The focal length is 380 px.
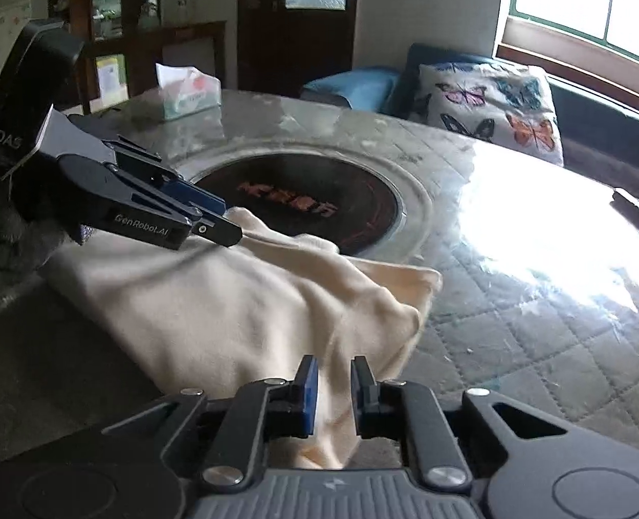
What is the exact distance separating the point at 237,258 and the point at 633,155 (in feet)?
6.30

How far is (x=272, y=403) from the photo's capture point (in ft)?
0.30

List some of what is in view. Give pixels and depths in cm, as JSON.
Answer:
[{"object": "quilted grey table cover", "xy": [565, 354], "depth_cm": 22.2}, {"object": "black round hotplate", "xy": [304, 206], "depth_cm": 37.2}, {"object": "tissue box", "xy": [186, 93], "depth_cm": 58.0}, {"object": "cream cloth", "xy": [232, 308], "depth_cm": 21.4}]

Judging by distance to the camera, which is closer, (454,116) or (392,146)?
(392,146)

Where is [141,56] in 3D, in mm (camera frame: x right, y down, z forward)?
(-1494, -1705, 2598)

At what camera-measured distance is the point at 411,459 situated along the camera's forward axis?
0.06 metres

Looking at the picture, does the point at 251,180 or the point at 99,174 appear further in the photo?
the point at 251,180

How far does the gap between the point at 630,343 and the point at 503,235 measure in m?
0.16

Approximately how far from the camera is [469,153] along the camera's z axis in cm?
50.9

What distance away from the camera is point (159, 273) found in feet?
0.77

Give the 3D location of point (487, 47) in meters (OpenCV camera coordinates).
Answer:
(0.842, -1.092, 1.576)

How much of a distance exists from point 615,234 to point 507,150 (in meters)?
0.23

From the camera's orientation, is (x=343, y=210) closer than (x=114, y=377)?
No

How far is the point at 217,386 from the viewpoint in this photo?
15.7 cm

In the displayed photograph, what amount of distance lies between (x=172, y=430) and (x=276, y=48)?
2720 mm

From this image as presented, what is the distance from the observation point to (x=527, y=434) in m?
0.07

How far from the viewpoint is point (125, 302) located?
0.687ft

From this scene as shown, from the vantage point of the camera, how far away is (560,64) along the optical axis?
158.8 centimetres
